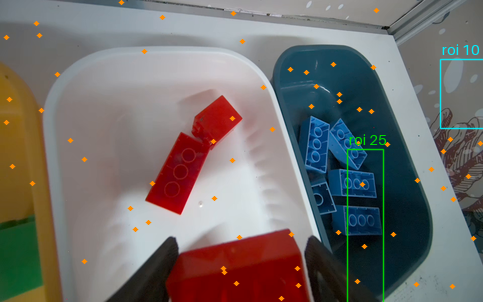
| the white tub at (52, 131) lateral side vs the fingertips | Left |
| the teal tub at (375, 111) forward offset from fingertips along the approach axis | 6in |
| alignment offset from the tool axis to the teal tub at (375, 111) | 7in to the right and 1in up |
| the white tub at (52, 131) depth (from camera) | 4in |
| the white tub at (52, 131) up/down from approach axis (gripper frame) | 2in up |
